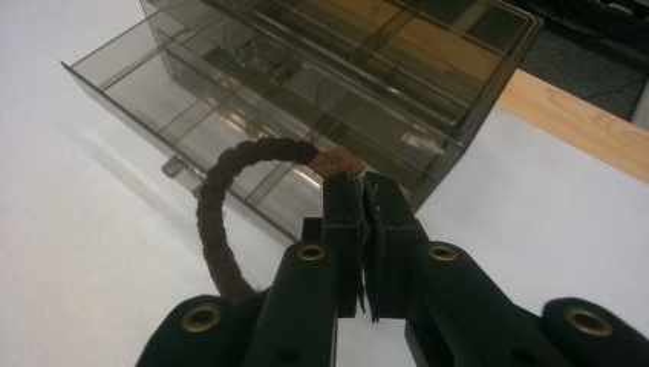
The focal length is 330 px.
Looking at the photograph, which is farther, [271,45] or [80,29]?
[80,29]

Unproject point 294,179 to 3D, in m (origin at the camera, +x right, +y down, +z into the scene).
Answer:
(-0.022, -0.003, 0.251)

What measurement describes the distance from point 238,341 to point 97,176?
238 millimetres

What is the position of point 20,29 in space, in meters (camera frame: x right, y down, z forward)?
(-0.278, -0.141, 0.305)

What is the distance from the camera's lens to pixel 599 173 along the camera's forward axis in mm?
280

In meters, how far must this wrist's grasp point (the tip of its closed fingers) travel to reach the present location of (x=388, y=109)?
0.07

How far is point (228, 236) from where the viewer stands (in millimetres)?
225

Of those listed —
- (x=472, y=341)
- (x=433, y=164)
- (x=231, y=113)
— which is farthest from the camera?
(x=231, y=113)

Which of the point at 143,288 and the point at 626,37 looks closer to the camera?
the point at 143,288

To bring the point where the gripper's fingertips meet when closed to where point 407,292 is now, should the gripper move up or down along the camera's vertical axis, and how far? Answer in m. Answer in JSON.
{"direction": "down", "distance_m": 0.019}

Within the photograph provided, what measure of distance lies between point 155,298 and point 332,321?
187mm

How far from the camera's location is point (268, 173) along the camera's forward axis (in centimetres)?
25.2

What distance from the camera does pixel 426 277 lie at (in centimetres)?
6.4

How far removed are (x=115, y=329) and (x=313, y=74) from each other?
0.606ft

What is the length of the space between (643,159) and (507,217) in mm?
190

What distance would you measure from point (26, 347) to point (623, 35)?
2.00 meters

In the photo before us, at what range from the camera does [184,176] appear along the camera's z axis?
19.2 cm

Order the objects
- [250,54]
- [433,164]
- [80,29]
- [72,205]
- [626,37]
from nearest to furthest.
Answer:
1. [433,164]
2. [250,54]
3. [72,205]
4. [80,29]
5. [626,37]

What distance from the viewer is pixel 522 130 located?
0.30 m

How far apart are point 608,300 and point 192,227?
0.29 metres

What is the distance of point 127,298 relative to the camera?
200 mm

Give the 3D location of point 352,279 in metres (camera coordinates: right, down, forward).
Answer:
(0.007, 0.023, 0.079)

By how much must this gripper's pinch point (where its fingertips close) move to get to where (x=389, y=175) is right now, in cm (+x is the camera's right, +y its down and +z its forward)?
(3.0, -1.1, 8.5)

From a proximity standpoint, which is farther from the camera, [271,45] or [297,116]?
[297,116]

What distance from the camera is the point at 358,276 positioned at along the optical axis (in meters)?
0.08

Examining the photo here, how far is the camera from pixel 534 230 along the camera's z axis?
9.77 inches

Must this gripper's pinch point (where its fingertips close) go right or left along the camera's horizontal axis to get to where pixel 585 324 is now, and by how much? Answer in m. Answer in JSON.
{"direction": "right", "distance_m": 0.036}
